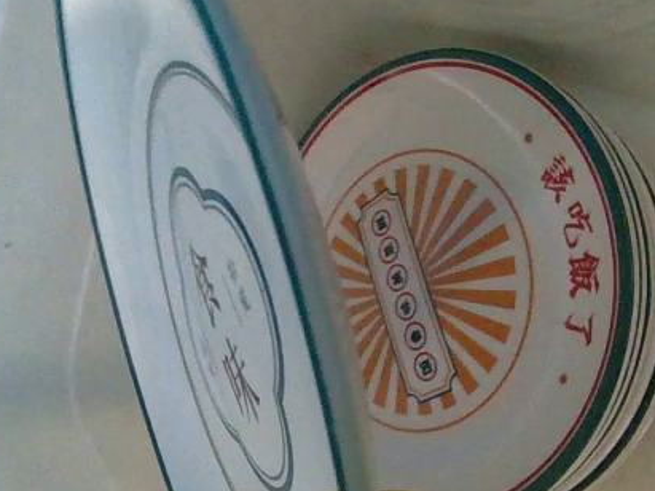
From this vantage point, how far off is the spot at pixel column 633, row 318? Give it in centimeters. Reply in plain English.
The estimated depth of the spot at pixel column 633, row 318 from the camera is 17.8 cm.
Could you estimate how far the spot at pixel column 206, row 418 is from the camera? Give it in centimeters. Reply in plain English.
The spot at pixel column 206, row 418 has a depth from the camera of 17.4 cm.
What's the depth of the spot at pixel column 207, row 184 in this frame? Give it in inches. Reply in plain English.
The range from the camera to the spot at pixel column 207, row 184 is 5.1 in.
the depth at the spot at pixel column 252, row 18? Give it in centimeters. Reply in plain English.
The z-distance from the camera to the spot at pixel column 252, row 18 is 25.3 cm.
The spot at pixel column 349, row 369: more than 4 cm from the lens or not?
yes
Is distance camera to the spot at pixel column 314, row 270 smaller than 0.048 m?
no
